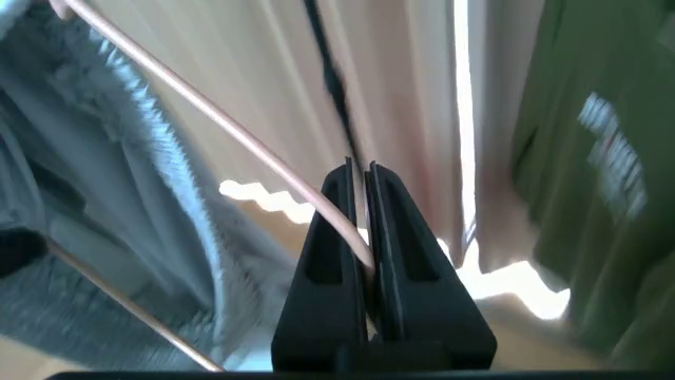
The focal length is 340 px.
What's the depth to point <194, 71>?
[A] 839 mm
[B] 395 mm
A
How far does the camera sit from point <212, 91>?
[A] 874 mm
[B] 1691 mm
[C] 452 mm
A
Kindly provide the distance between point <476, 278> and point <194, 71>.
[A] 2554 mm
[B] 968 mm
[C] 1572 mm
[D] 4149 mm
B
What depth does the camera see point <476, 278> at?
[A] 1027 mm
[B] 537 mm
A
